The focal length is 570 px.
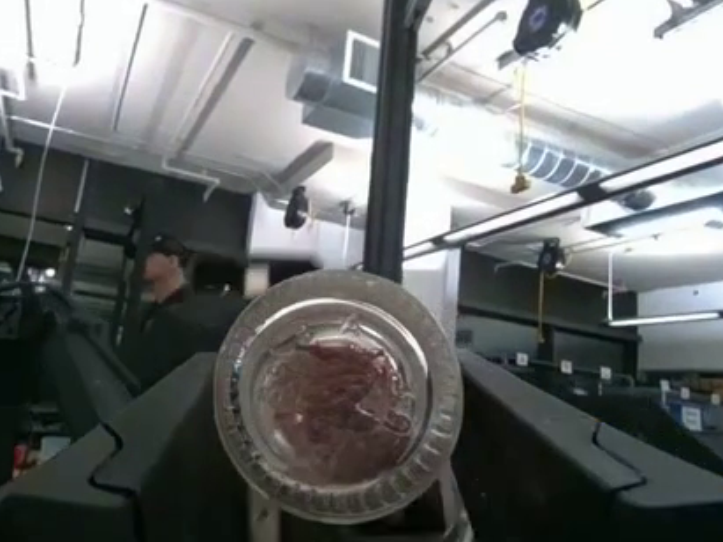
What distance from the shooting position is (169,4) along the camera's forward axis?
296.8cm

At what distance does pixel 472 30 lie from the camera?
3002mm

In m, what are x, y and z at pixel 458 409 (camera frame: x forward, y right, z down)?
(0.090, 0.015, 0.021)

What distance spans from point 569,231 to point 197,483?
5.458 metres

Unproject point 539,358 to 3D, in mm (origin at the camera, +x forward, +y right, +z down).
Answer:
(5674, 1664, 832)

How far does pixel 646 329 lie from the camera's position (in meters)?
5.872

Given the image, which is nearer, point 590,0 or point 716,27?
point 716,27

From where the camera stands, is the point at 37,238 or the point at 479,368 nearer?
the point at 479,368

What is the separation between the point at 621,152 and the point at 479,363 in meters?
4.211

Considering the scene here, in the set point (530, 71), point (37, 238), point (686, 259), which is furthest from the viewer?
point (686, 259)

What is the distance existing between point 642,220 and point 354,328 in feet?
15.582

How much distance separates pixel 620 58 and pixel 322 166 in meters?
2.115

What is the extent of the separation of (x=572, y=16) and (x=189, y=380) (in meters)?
2.835

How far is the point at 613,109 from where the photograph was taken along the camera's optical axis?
11.641 ft

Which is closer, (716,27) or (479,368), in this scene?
(479,368)

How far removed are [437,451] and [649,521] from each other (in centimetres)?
3.8

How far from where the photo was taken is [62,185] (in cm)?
440.3

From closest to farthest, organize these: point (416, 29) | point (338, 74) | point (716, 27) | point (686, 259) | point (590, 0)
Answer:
point (416, 29)
point (716, 27)
point (590, 0)
point (338, 74)
point (686, 259)

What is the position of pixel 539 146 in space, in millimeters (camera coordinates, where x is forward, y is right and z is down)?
(3494, 1019, -722)

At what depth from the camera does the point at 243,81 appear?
11.972ft

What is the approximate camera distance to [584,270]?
5.708m

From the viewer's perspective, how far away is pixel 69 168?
14.661ft

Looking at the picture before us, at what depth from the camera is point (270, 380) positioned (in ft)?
0.298
